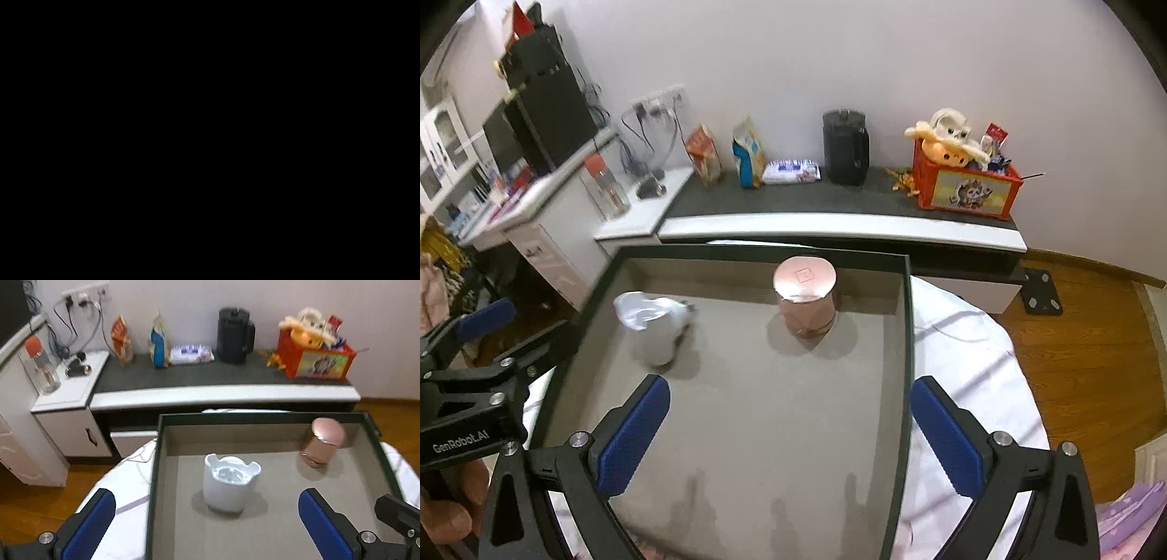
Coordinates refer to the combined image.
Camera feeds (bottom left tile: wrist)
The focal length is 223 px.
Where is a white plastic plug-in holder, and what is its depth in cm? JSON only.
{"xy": [230, 486], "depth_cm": 20.0}
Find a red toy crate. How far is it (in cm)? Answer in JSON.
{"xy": [316, 358], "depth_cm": 82.4}
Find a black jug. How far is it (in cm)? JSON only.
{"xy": [235, 335], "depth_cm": 83.6}
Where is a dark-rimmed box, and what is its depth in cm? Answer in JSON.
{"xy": [157, 477], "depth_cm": 21.5}
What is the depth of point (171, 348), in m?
1.003
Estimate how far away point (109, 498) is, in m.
0.102
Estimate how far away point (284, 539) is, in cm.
20.5
